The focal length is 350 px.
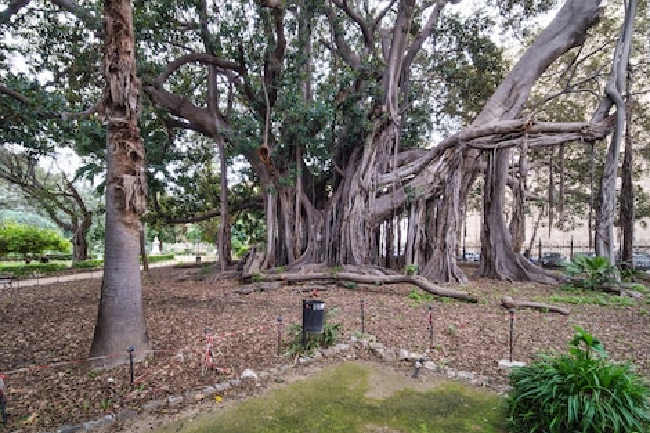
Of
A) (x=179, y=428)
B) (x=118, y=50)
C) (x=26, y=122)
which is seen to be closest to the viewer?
(x=179, y=428)

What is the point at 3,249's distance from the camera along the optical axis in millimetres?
13664

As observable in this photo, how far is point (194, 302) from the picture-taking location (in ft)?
21.6

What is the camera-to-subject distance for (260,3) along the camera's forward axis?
692 centimetres

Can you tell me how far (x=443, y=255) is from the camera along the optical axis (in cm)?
867

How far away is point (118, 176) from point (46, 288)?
27.2 ft

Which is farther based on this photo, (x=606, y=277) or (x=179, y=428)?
(x=606, y=277)

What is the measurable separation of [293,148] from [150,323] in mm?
5753

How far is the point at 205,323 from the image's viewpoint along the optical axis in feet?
16.8

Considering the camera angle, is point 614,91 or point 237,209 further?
point 237,209

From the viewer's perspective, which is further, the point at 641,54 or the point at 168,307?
the point at 641,54

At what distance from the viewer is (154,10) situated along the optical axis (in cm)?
679

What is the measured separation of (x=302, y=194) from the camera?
9.56 meters

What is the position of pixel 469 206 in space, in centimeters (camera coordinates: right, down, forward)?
(762, -62, 1937)

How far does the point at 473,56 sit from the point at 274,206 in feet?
24.3

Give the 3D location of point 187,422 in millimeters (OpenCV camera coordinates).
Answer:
(-1077, 1576, 2720)

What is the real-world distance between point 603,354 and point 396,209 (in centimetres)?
651

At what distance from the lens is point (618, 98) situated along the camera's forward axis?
7604 millimetres

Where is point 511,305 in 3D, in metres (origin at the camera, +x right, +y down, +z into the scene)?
(3.04, 1.43, 6.20)

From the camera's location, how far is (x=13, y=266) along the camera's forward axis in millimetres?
12242

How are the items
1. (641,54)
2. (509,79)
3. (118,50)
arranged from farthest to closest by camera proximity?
1. (641,54)
2. (509,79)
3. (118,50)

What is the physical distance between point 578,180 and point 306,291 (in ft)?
40.6

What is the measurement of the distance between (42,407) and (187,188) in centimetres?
1026
